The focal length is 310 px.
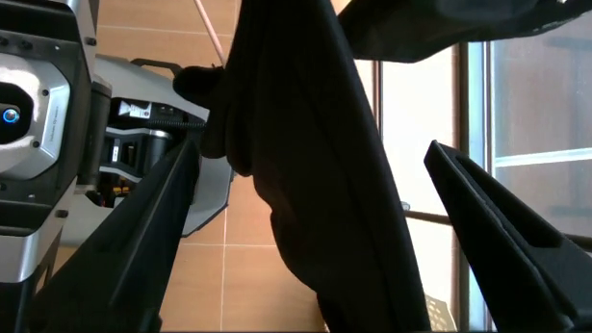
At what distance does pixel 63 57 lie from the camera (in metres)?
0.372

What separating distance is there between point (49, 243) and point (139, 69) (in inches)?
27.45

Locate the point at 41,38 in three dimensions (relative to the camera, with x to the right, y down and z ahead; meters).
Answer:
(-0.309, -0.156, 0.367)

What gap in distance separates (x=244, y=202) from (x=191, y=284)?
357 mm

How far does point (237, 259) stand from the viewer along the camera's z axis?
46.30 inches

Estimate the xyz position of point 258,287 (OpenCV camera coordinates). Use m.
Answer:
(-0.144, 0.462, 1.185)

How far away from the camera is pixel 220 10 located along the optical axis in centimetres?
113.8

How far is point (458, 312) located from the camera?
123.4 centimetres

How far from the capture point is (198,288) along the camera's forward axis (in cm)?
114.3

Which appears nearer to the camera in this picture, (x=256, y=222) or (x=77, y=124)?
(x=77, y=124)

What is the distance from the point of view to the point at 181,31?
110.8cm

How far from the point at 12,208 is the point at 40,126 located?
3.96 inches

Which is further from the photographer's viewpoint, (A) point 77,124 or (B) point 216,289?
(B) point 216,289

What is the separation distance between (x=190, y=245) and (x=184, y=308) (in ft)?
0.759

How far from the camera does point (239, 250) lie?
118.0cm

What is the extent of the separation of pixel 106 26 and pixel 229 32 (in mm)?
431

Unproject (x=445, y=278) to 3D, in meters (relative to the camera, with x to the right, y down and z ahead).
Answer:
(0.583, 0.439, 1.221)

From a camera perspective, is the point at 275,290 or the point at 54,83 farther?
the point at 275,290

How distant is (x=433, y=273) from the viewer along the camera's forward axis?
3.993ft

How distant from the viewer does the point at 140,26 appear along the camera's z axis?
3.581 ft

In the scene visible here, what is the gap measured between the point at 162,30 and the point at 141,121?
1.284ft
